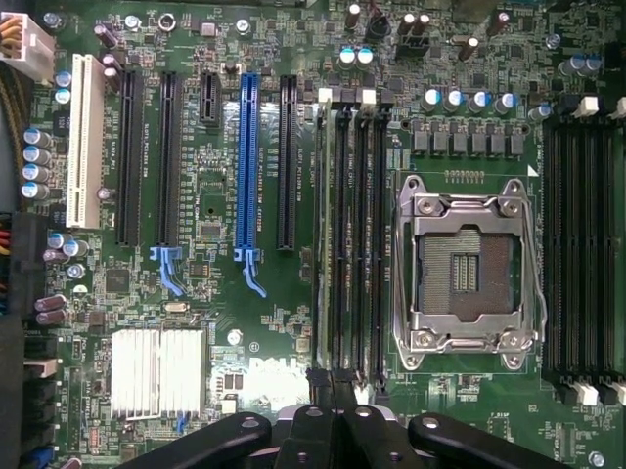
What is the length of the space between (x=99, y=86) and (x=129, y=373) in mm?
147

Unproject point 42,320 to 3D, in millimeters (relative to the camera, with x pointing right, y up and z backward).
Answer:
(-133, -40, -187)

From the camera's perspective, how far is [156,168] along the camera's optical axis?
7.97 inches

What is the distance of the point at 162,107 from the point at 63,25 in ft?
0.23

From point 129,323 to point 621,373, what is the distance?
262 millimetres

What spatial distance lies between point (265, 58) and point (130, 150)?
8.7 cm

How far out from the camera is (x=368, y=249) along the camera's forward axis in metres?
0.20

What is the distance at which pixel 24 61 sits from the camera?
0.18 metres

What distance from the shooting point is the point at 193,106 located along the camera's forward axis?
20.5 centimetres

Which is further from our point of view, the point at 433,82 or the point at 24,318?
the point at 433,82

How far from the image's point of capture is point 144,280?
0.659ft

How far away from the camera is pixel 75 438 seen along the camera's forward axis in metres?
0.20

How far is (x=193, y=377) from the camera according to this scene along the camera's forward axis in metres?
0.19

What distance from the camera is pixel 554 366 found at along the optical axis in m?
0.20

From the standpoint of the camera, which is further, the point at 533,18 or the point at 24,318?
the point at 533,18

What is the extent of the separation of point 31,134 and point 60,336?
4.13 inches

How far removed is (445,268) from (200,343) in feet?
0.44

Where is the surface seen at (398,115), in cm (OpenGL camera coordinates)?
(4.7, 6.7, -20.9)

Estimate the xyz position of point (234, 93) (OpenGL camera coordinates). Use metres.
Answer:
(-0.042, 0.078, -0.206)

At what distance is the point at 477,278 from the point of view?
205 millimetres

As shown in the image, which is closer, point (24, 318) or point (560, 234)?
point (24, 318)
